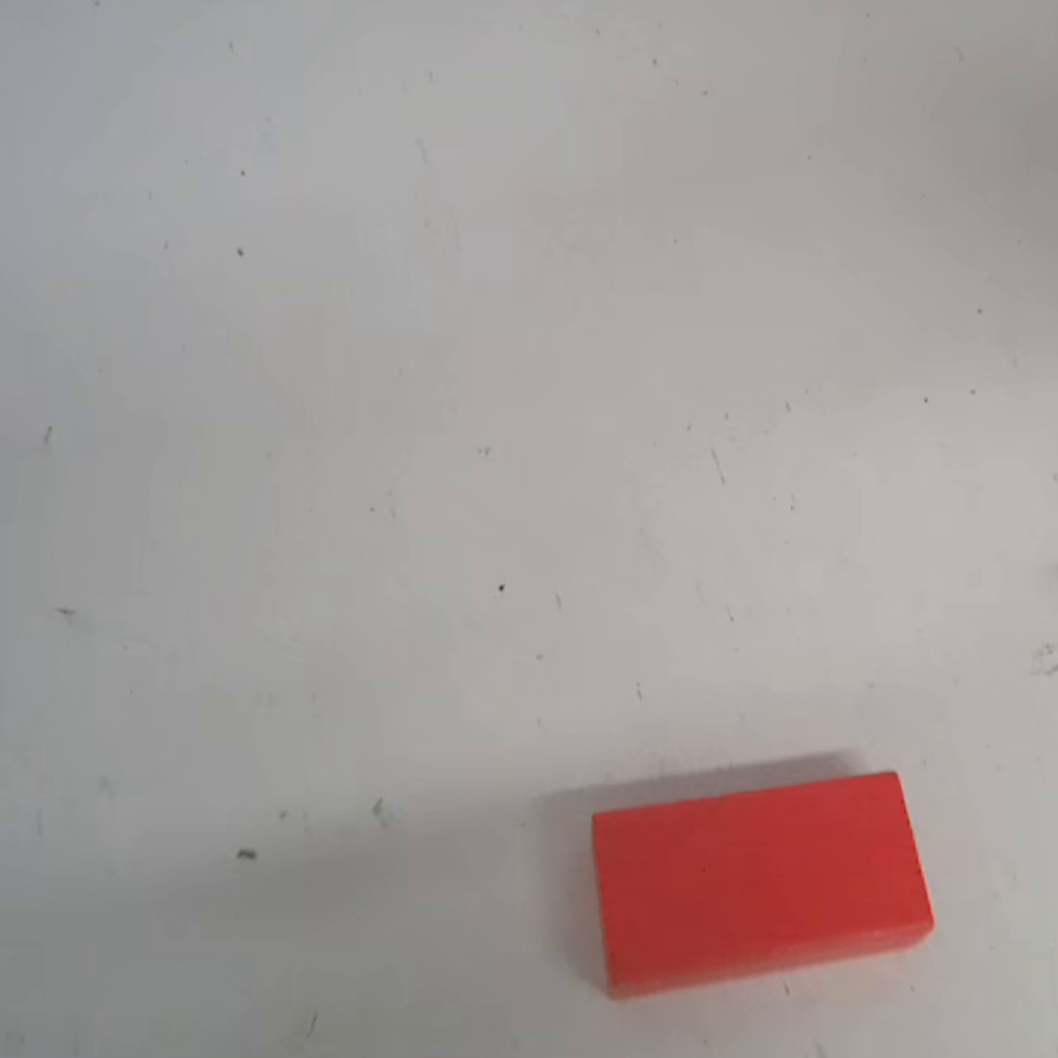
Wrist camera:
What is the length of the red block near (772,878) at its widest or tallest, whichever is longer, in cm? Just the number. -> 5.9
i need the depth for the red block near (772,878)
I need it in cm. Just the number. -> 19.8
